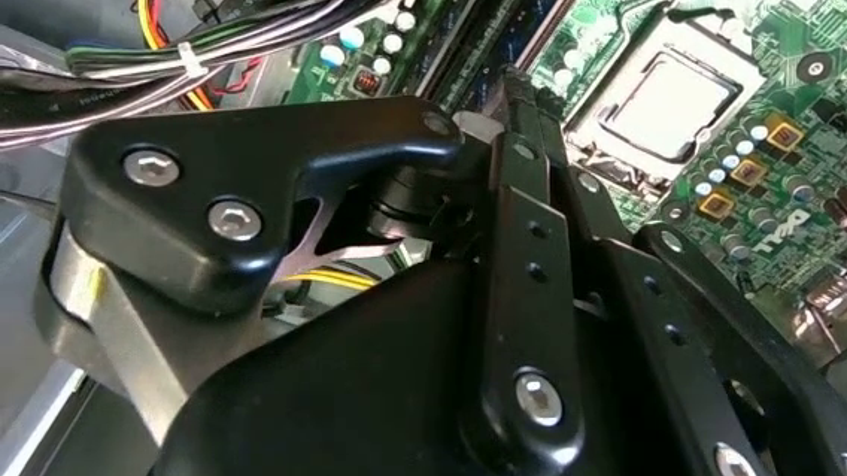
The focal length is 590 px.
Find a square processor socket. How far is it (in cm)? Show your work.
Location: (680, 81)
Endpoints: (611, 157), (721, 38)
Span in pixels = sqrt((721 - 611)**2 + (157 - 38)**2) = 162 px
Real span ~ 5.6 cm
Distance = focal length * real span / span in pixels = 590 * 5.6 / 162 = 20.4 cm
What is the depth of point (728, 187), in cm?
23.0
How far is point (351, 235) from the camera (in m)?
0.108
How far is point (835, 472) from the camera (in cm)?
7.6
